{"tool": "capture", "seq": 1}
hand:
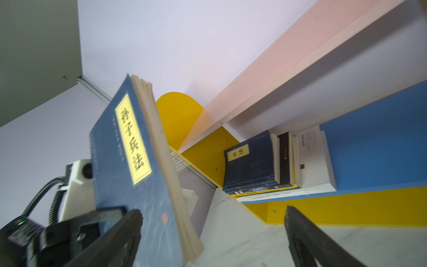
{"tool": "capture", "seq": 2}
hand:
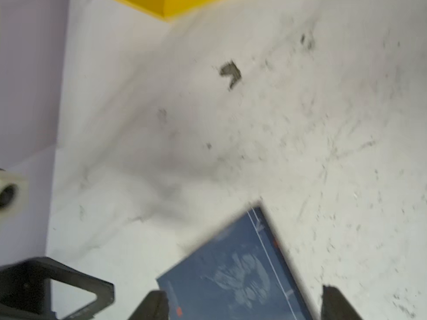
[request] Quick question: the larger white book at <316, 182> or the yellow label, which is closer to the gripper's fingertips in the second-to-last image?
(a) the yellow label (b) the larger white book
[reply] a
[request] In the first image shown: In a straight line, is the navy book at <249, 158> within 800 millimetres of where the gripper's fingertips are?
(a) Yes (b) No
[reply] a
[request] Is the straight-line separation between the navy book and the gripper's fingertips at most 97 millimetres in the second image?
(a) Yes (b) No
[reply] b
